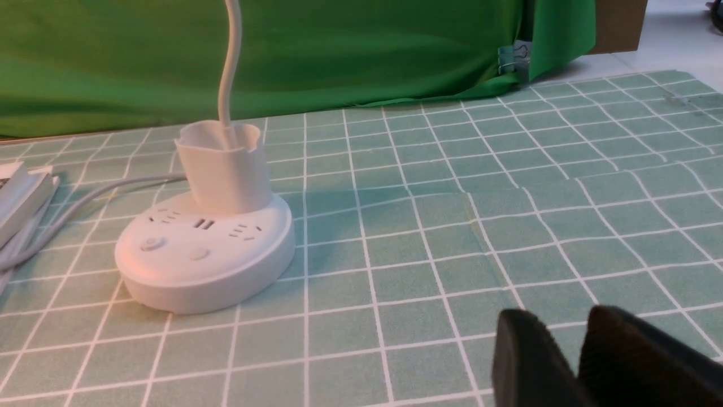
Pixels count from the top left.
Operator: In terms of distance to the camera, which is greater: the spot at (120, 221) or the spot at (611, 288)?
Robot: the spot at (120, 221)
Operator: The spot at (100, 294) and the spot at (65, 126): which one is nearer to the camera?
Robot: the spot at (100, 294)
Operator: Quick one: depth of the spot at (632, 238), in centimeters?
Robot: 39.0 centimetres
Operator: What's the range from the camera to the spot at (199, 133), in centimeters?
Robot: 40.9 centimetres
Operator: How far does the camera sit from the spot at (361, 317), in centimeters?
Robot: 34.2 centimetres
